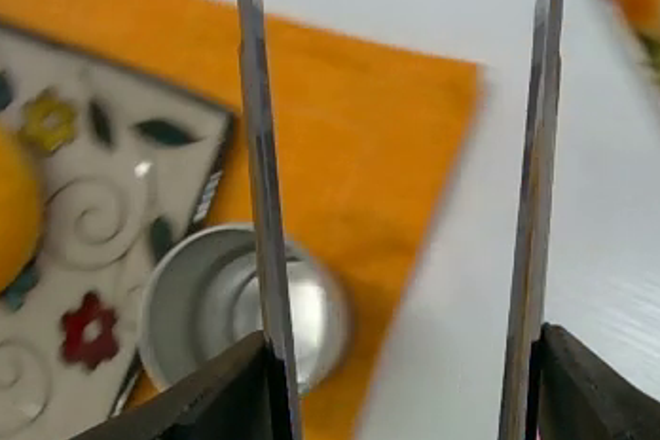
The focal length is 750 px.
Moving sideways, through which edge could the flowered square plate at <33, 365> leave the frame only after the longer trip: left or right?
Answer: right
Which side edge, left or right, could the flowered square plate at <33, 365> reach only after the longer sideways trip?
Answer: right
